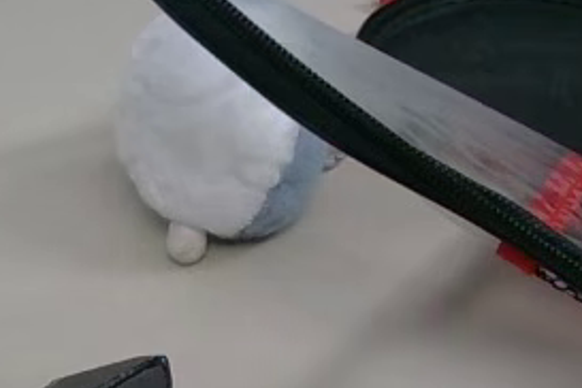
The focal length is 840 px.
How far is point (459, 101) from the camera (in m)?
0.194
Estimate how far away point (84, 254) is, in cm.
24.6
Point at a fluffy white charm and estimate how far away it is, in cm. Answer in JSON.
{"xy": [216, 160], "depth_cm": 21.2}
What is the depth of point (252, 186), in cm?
21.4
